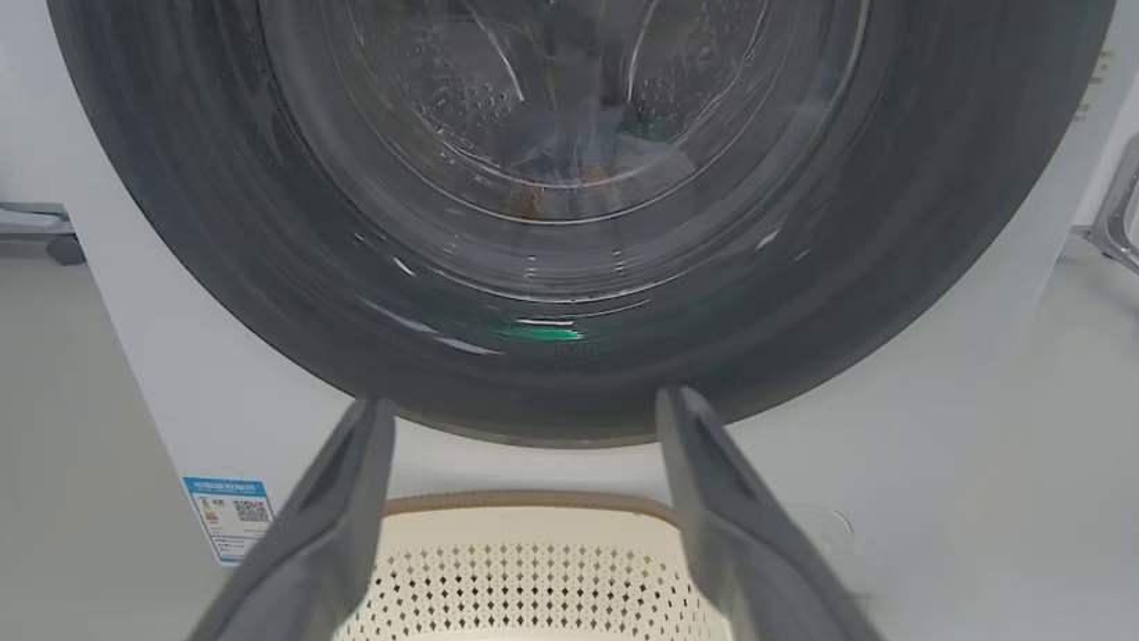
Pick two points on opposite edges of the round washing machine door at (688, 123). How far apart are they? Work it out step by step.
Physical span ≈ 43.9 cm
Edge pixels: (92, 123), (1066, 123)
Span in pixels = 1066 - 92 = 974 px
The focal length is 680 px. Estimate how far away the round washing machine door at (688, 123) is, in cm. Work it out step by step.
Distance from the camera = focal length * physical span / span in pixels = 680 * 43.9 / 974 = 30.6 cm
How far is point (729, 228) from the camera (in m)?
0.380
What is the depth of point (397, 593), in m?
0.521
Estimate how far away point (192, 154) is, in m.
0.340
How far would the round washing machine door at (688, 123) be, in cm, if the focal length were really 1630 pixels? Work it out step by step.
Distance from the camera = focal length * physical span / span in pixels = 1630 * 43.9 / 974 = 73.5 cm
